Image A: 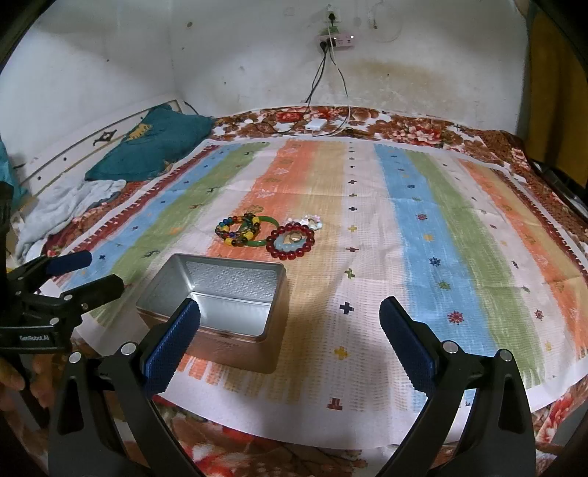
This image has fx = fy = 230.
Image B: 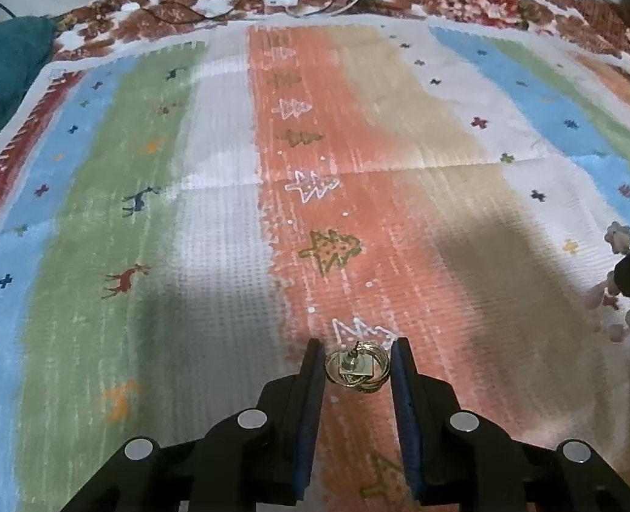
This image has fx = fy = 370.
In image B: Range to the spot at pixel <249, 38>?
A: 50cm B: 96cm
A
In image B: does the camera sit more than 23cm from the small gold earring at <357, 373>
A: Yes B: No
B
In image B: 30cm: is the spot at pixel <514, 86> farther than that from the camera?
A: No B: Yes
B
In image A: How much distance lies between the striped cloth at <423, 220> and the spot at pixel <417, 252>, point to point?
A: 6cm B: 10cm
B
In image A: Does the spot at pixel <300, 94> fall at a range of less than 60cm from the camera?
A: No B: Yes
A
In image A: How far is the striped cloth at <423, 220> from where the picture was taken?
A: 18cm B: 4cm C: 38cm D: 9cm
C
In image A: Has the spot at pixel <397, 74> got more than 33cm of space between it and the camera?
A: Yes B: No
A
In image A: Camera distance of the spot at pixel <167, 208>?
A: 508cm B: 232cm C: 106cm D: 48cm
D
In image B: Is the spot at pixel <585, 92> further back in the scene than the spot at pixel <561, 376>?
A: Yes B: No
A
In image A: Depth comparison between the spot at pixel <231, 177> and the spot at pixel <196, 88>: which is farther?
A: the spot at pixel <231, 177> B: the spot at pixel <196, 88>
B
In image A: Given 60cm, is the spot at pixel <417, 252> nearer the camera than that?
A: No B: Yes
B
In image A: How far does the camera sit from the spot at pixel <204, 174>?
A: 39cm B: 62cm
B
